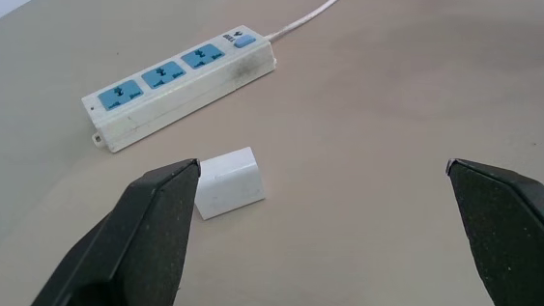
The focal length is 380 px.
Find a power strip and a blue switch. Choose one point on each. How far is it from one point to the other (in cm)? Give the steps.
Power strip: at (146, 101), depth ≈ 32.2 cm
Blue switch: at (244, 41), depth ≈ 36.1 cm
Difference across the image ≈ 10.0 cm
Depth difference = 36.1 - 32.2 = 3.9 cm
Distance = √(difference across the image² + depth difference²) = √(10.0² + 3.9²) = 10.7 cm
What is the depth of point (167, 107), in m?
0.33
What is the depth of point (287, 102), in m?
0.33
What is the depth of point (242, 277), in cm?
21.7
